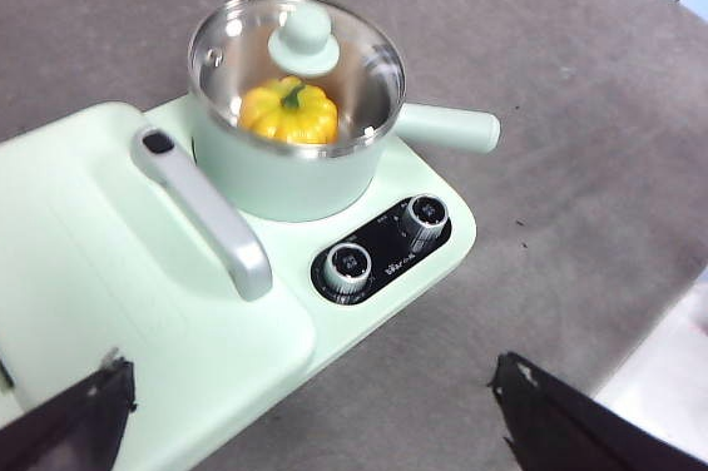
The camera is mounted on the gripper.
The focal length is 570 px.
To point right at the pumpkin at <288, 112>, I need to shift 0.02 m to the left and 0.01 m up.
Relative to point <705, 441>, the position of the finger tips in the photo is higher.
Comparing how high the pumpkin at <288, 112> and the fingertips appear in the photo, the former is higher.
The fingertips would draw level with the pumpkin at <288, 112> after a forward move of 0.33 m.
